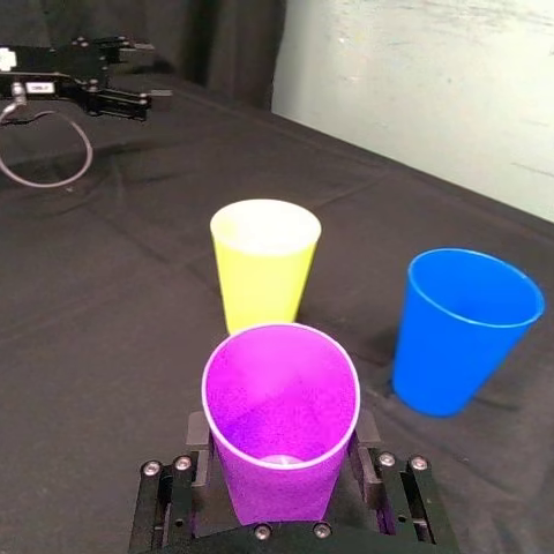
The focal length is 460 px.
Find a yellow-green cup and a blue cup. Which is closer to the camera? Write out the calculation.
Yellow-green cup: pixel (266, 237), depth ≈ 29.4 cm
Blue cup: pixel (471, 305), depth ≈ 26.4 cm
Compare the depths: 26.4 < 29.4
Closer to the camera: blue cup
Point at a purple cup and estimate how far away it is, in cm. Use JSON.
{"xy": [282, 386], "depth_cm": 19.0}
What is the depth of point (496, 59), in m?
0.673
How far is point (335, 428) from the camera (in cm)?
18.2
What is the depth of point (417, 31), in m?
0.752
